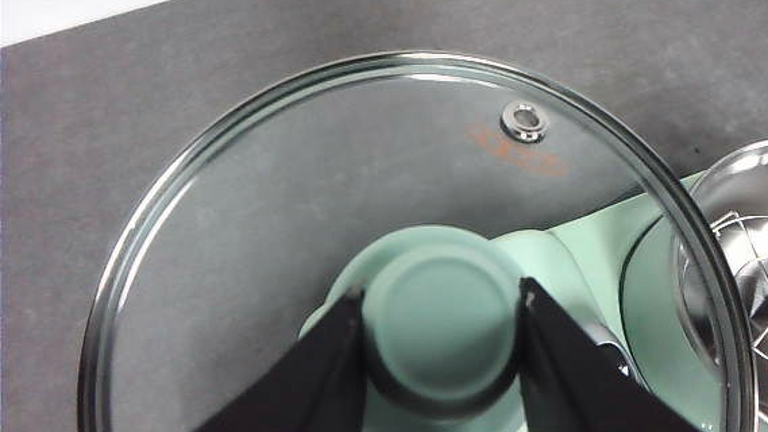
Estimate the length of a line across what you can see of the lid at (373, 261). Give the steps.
Actual span: about 15.1 cm
Opposite edges: (110, 261), (724, 263)
Span in pixels = sqrt((724 - 110)^2 + (263 - 261)^2) = 614 px
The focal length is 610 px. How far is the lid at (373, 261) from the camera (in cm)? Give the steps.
Depth = focal length * actual span / span in pixels = 610 * 15.1 / 614 = 15.0 cm
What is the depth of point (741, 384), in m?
0.146
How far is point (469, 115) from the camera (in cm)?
17.0
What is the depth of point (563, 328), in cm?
9.9
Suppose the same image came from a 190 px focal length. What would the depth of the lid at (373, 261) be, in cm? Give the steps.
Depth = focal length * actual span / span in pixels = 190 * 15.1 / 614 = 4.7 cm
